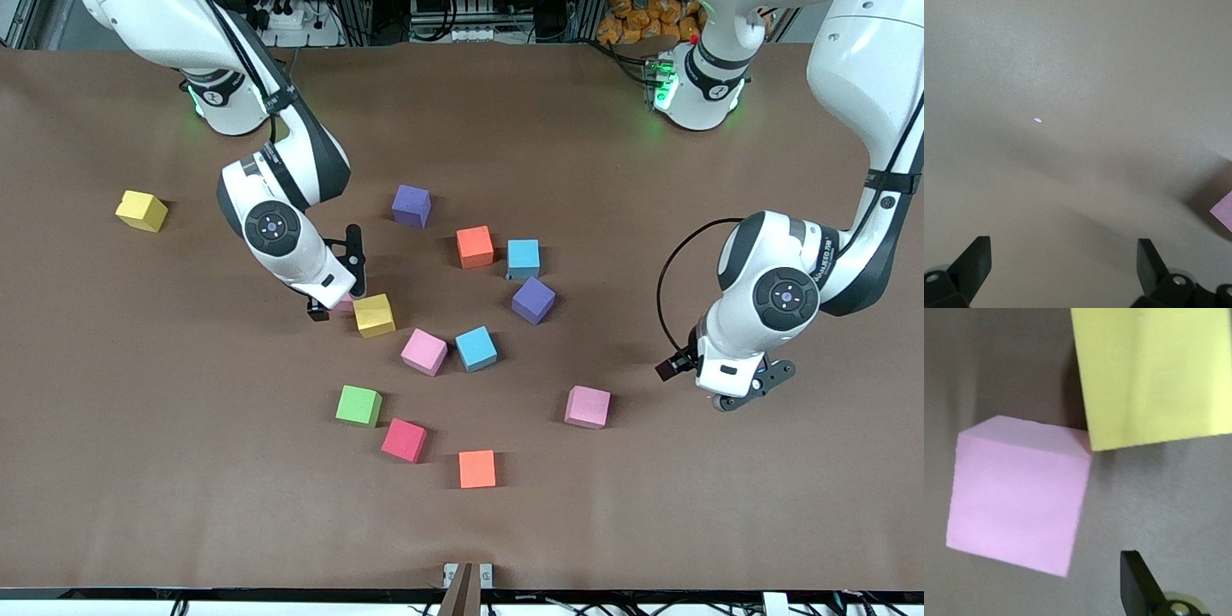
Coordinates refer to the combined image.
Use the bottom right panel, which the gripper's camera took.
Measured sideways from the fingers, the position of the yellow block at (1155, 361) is 0.06 m right.
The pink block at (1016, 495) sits 0.03 m from the gripper's fingertips.
